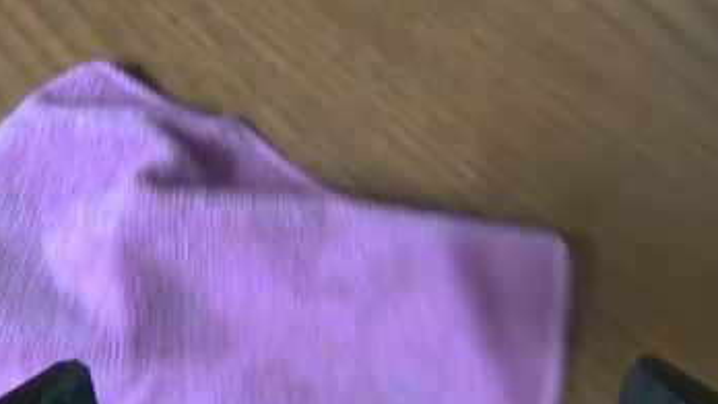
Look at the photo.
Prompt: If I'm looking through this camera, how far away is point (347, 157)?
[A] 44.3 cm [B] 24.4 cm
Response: [B]

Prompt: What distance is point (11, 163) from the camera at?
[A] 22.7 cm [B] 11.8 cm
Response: [A]

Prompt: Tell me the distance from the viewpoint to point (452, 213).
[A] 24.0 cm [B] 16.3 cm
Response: [A]

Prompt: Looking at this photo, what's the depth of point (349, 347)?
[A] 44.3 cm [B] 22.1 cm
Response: [B]

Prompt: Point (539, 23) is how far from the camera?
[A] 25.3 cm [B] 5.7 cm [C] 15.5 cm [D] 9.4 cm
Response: [A]

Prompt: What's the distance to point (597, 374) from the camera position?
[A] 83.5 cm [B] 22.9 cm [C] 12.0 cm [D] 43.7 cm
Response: [B]

